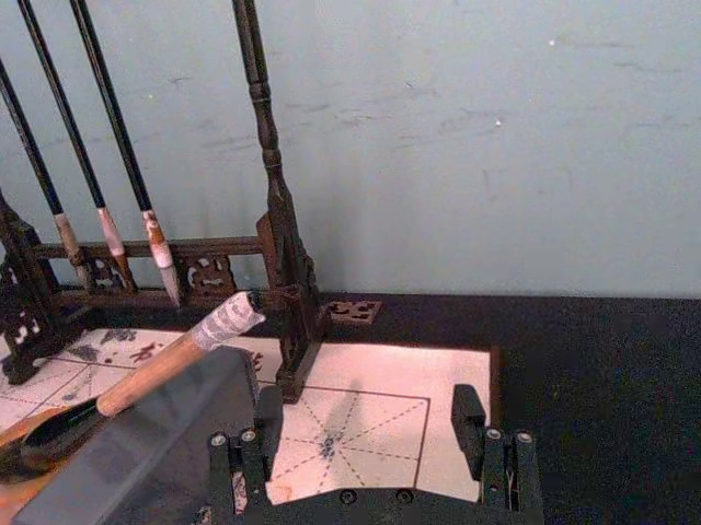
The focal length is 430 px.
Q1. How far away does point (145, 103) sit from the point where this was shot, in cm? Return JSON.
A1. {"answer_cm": 41.4}

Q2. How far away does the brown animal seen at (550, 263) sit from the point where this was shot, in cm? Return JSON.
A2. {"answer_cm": null}

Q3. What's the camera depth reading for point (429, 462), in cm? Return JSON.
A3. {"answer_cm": 24.5}

